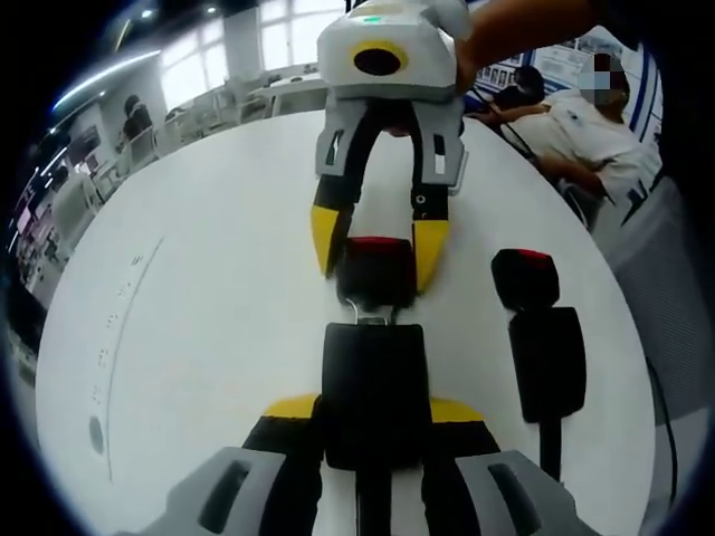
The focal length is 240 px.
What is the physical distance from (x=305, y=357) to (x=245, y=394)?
48 millimetres

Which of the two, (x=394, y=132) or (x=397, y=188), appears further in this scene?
(x=397, y=188)

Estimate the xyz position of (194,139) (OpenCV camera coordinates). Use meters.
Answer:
(-2.173, -1.851, 1.940)

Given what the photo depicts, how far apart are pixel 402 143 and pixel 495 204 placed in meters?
0.179

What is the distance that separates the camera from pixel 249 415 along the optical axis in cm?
11.7

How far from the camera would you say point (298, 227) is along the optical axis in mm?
206

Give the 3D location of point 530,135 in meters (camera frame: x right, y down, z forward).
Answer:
(0.598, -0.554, 0.584)

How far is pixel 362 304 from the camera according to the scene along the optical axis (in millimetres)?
148

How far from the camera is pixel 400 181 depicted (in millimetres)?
249

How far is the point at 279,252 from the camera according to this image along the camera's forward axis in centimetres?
18.8

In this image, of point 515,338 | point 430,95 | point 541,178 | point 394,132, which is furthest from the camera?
point 541,178

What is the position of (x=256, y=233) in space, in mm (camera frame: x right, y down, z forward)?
(-105, -49, 203)

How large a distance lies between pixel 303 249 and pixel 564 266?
25.8cm

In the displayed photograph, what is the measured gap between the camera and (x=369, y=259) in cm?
14.9

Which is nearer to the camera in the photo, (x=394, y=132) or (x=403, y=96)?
(x=403, y=96)

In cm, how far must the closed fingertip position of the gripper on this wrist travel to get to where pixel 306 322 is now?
6.8

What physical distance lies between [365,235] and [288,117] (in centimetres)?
47.1

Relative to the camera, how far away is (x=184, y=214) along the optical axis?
0.234m

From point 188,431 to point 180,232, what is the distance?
8.78 inches

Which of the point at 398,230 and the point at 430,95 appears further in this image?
the point at 398,230

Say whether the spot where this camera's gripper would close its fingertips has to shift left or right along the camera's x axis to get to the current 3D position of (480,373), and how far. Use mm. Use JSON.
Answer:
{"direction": "right", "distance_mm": 69}

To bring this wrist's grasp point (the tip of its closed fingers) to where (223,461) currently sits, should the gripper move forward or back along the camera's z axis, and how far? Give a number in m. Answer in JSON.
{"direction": "back", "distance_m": 0.068}

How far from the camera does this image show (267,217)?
217 mm

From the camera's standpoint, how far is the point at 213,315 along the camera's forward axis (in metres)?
0.155

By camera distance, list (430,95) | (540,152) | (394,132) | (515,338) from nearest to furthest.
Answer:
(430,95)
(515,338)
(394,132)
(540,152)

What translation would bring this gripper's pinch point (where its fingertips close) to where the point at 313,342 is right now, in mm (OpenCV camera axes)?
(-38, -23, 30)
